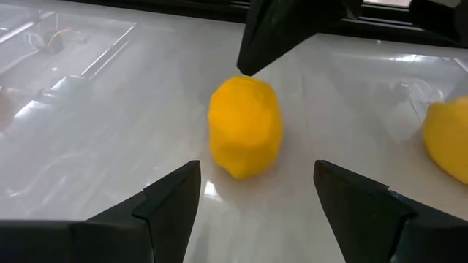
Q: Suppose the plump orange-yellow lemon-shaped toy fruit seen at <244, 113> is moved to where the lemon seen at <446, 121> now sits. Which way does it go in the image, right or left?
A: right
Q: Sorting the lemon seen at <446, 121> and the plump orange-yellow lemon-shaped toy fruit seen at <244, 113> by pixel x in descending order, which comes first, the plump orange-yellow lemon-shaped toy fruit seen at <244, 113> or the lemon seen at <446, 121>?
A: the lemon
